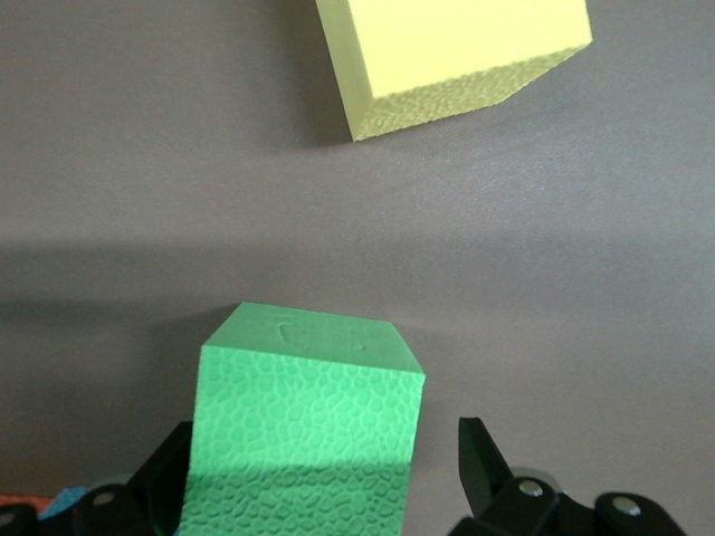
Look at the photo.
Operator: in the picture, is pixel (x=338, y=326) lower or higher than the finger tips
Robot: higher
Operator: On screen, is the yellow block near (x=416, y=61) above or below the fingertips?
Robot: above
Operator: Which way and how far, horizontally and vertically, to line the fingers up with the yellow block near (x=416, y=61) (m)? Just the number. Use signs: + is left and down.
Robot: -0.025, -0.118
